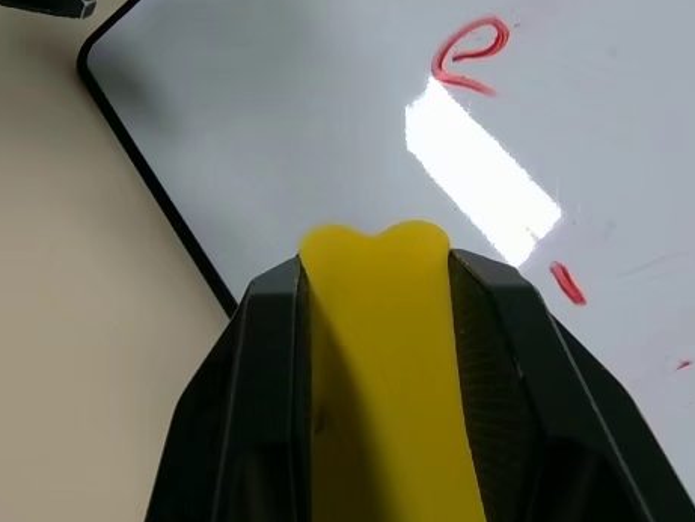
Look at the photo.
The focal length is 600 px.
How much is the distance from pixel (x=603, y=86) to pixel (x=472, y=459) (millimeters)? That's roughly 118 millimeters.
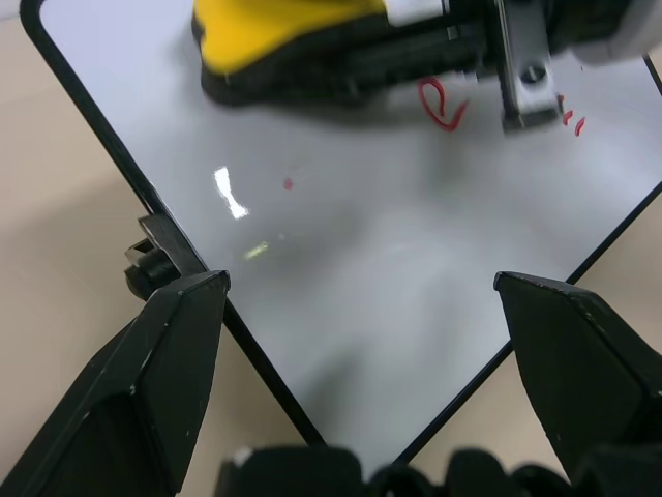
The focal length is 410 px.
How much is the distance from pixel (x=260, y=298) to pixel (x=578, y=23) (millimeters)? That's roughly 125 millimeters.
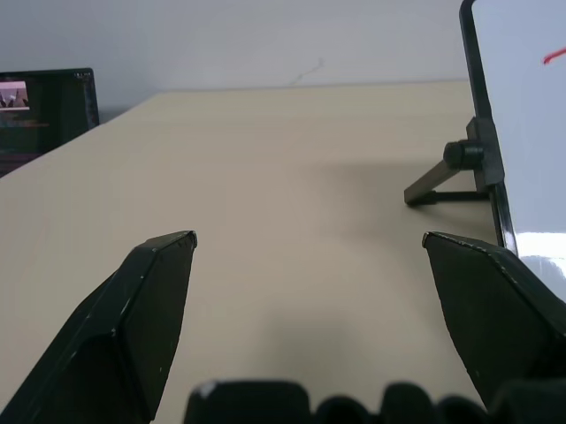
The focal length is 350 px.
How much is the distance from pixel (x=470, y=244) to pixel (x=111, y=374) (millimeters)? That's roughly 81 millimeters.
